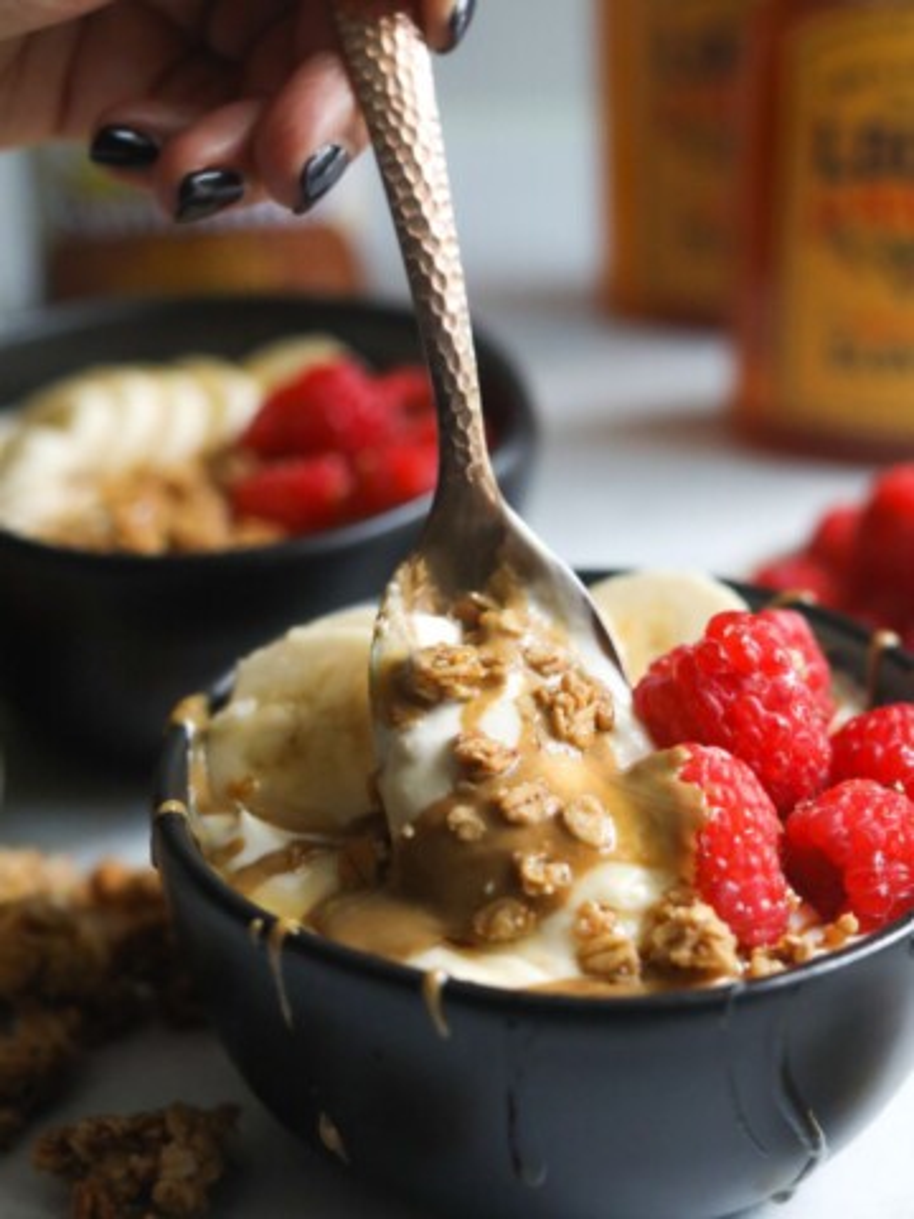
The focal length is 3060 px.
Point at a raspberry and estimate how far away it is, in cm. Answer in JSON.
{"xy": [737, 846], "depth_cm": 36.7}
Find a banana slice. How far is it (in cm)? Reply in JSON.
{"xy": [300, 727], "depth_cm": 40.0}
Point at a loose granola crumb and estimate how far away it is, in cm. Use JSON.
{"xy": [689, 938], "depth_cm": 35.7}
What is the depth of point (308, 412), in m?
0.536
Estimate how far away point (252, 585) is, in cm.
47.1
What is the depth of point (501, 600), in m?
0.401
